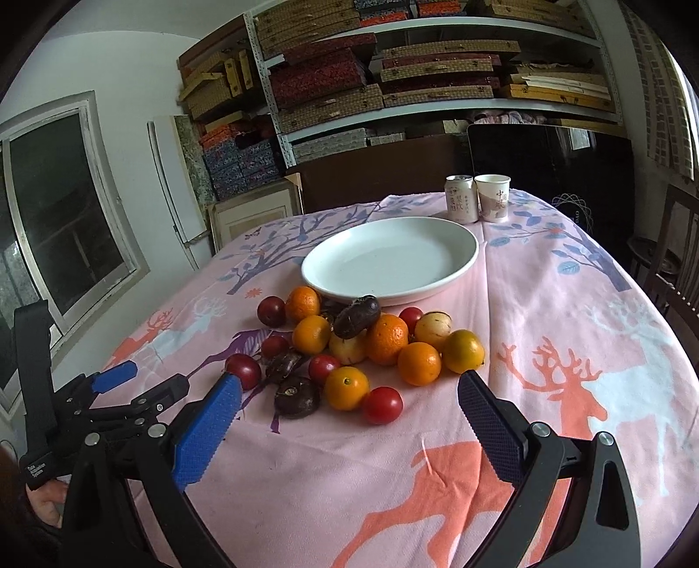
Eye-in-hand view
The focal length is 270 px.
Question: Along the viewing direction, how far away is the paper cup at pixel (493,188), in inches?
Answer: 16.3 in

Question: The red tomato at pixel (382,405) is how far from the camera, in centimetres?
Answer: 18.8 cm

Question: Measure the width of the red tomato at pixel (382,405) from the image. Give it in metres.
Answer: 0.031 m

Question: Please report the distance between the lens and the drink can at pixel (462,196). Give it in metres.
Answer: 0.451 m

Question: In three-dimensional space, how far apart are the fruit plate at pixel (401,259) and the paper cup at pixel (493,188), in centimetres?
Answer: 23.2 cm

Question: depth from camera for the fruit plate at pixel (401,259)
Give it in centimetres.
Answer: 40.6 cm

